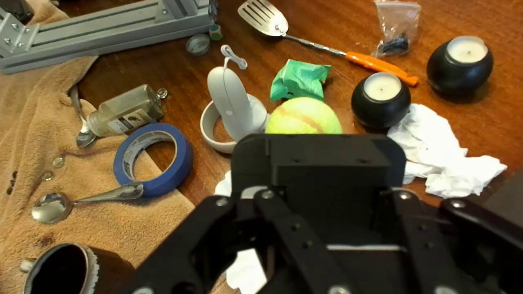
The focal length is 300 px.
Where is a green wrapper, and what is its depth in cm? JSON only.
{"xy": [300, 79], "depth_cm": 39.7}
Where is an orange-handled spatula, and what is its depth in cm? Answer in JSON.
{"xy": [380, 65], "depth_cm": 40.9}
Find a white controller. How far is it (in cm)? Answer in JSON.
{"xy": [235, 110], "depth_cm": 34.7}
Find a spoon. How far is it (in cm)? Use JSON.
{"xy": [51, 208], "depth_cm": 42.3}
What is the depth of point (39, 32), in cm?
60.4
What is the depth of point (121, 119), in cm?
45.1
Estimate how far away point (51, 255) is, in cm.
31.0
